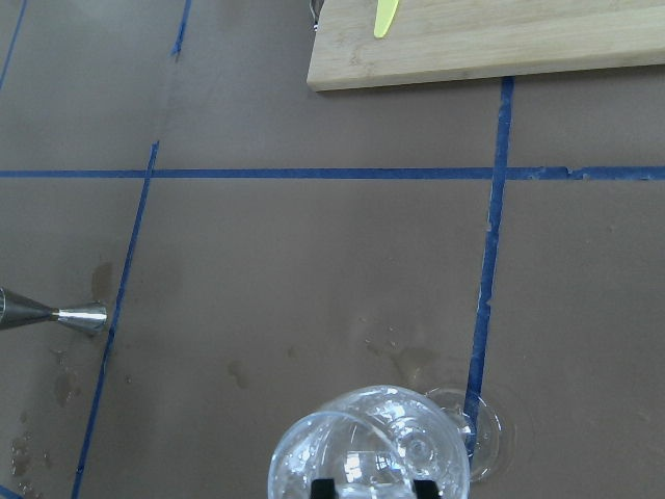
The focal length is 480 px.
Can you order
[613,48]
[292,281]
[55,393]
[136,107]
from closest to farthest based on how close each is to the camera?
1. [613,48]
2. [292,281]
3. [55,393]
4. [136,107]

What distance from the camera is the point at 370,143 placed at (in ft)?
1.451

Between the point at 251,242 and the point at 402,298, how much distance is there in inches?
6.64

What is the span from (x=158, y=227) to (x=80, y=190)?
0.163m

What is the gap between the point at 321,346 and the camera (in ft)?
1.382

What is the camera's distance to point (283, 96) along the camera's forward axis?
50.3cm

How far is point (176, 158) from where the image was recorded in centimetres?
55.7

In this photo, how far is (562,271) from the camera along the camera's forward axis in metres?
0.346

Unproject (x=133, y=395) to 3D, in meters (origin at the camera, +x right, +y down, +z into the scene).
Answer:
(-0.212, 0.156, 0.509)

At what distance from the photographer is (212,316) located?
0.483m

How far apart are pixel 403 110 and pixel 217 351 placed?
289 mm

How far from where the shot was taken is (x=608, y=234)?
0.338 m

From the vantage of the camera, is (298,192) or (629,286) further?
(298,192)

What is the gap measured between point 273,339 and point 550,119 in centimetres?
29.9

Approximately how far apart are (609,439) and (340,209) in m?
0.270

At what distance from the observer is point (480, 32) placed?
15.66 inches

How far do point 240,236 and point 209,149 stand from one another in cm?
11.8

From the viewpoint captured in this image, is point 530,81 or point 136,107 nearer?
point 530,81

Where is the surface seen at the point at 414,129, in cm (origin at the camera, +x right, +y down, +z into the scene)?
(7.1, -10.5, 42.5)

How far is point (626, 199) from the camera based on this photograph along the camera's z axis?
337mm

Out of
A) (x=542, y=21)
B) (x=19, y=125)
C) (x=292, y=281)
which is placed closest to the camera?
(x=542, y=21)

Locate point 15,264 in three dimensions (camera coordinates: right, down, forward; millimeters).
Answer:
(-439, 23, 660)

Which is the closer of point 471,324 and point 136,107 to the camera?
point 471,324
